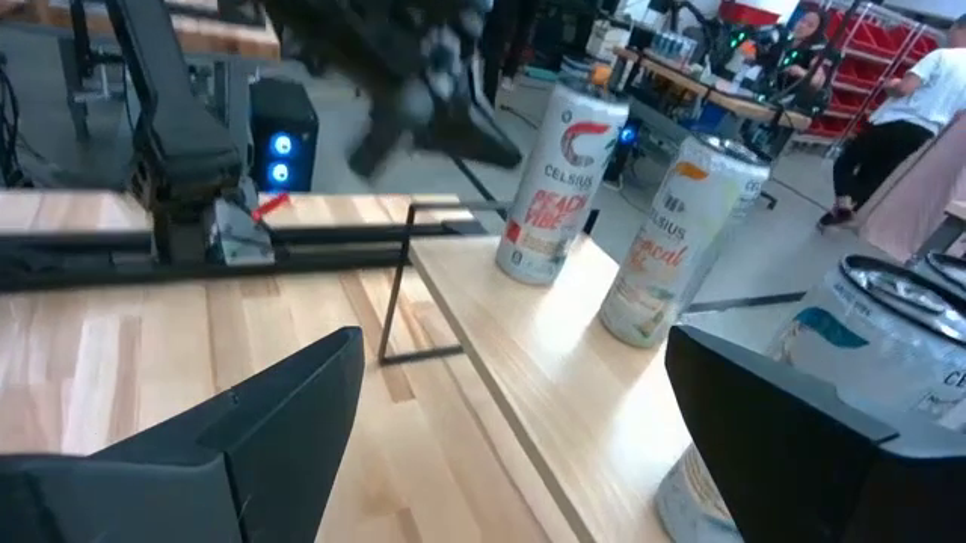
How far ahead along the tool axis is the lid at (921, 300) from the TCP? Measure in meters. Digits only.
0.063
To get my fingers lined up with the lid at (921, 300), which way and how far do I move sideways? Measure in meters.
0.147 to the right
